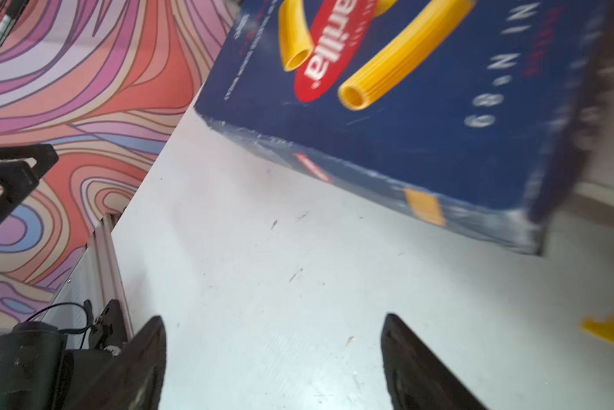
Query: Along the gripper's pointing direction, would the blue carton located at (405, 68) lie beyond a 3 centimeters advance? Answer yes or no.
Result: Yes
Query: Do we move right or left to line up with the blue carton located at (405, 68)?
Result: Right
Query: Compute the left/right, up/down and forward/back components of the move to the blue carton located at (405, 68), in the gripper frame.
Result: 5.8 centimeters to the right, 6.6 centimeters up, 6.1 centimeters forward
